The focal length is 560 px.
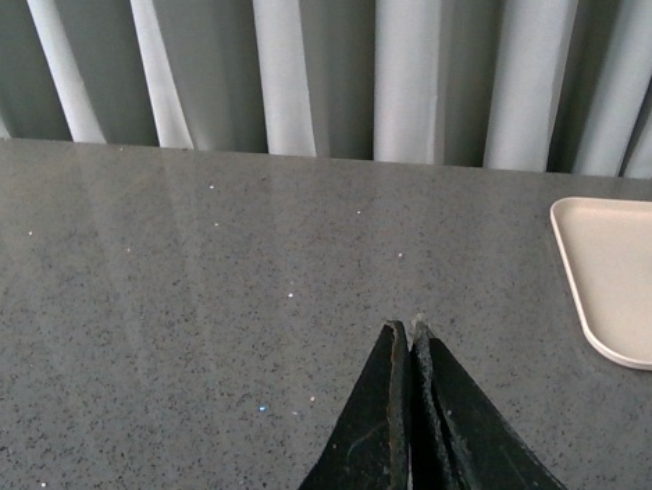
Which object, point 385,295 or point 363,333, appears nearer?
point 363,333

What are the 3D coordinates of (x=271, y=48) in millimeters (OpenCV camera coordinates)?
(-57, -208, 582)

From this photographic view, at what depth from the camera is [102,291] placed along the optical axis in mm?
473

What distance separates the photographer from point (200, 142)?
67.3 cm

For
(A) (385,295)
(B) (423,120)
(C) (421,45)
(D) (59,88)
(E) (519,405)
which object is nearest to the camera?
(E) (519,405)

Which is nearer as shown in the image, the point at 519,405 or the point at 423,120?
the point at 519,405

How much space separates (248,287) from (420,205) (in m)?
0.205

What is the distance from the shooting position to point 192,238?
20.96 inches

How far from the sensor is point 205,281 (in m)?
0.478

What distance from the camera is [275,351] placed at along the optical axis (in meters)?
0.410

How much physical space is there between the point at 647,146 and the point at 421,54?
0.271 meters

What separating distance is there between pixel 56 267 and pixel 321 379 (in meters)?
0.271

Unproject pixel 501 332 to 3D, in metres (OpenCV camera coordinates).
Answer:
(0.133, 0.066, 0.418)

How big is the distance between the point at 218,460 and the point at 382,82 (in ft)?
1.374

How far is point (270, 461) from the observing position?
33.7cm

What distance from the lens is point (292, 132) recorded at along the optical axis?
652mm

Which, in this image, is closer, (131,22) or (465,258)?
(465,258)

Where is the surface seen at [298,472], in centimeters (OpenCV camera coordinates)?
(-1.6, 13.3, 33.0)

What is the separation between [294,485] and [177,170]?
16.49 inches

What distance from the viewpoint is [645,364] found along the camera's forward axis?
373mm

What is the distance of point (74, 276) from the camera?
490 mm

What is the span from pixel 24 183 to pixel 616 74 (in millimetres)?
651

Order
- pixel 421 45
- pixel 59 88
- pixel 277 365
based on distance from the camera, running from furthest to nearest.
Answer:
pixel 59 88
pixel 421 45
pixel 277 365
